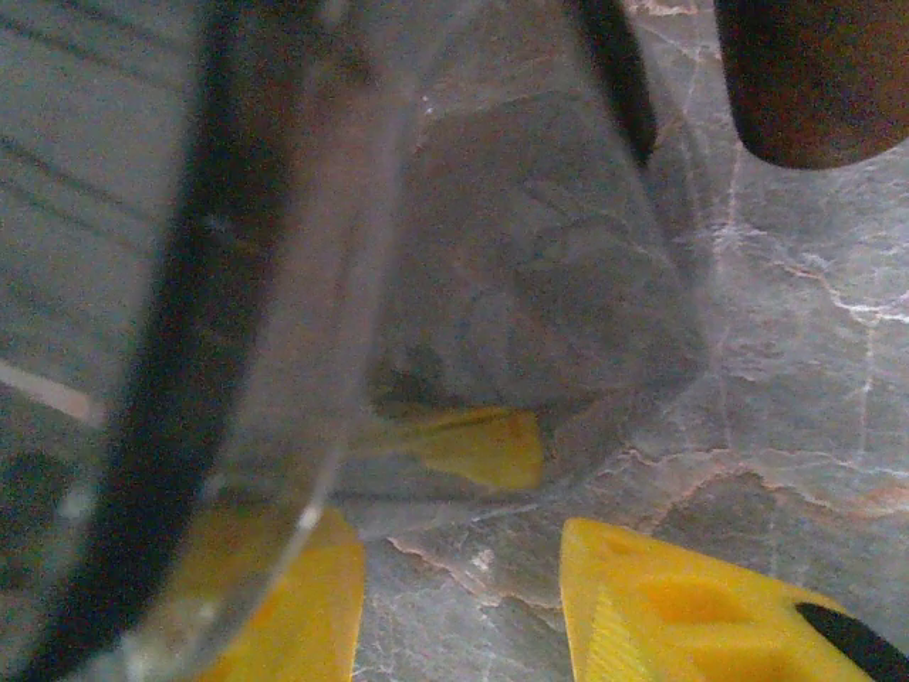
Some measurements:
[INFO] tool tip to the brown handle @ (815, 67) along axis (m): 0.038
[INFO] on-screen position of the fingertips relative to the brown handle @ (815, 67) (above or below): below
